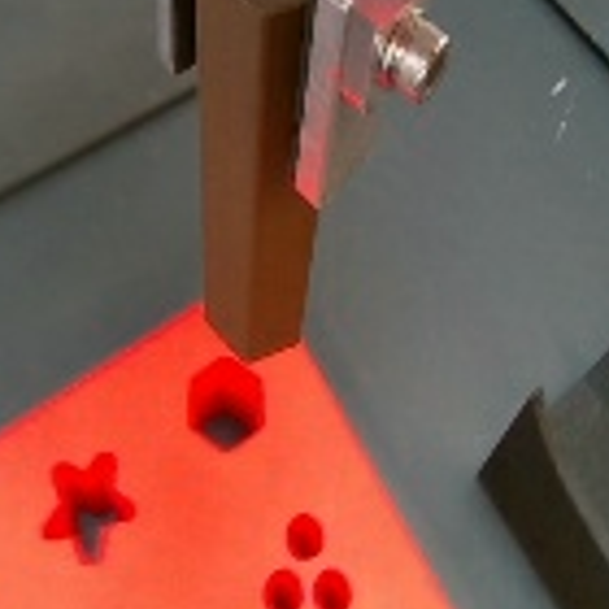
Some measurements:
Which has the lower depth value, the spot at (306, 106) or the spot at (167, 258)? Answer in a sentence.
The nearer to the camera, of the spot at (306, 106) and the spot at (167, 258), is the spot at (306, 106).

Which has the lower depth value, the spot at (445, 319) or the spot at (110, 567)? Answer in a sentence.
The nearer to the camera, of the spot at (445, 319) and the spot at (110, 567), is the spot at (110, 567).

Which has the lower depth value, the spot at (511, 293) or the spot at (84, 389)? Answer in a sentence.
The nearer to the camera, of the spot at (511, 293) and the spot at (84, 389), is the spot at (84, 389).

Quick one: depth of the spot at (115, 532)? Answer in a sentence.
From where the picture was taken, the spot at (115, 532) is about 288 millimetres away.

